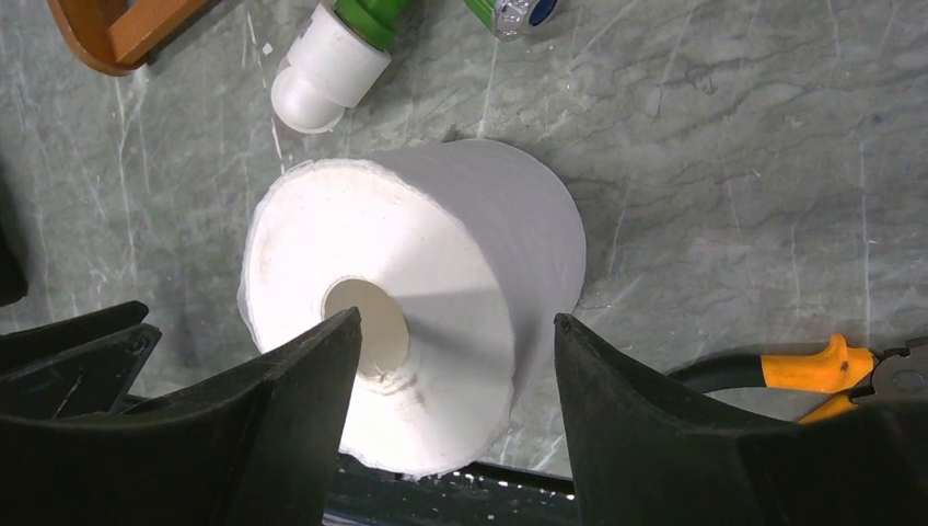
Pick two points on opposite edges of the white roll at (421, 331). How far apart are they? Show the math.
Physical span: about 10.5 cm
Endpoints: (395, 151), (441, 471)
Apparent span = sqrt((441 - 395)^2 + (471 - 151)^2) = 323 px
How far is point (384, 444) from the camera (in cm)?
16.5
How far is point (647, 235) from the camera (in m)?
0.210
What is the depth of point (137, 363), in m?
0.280
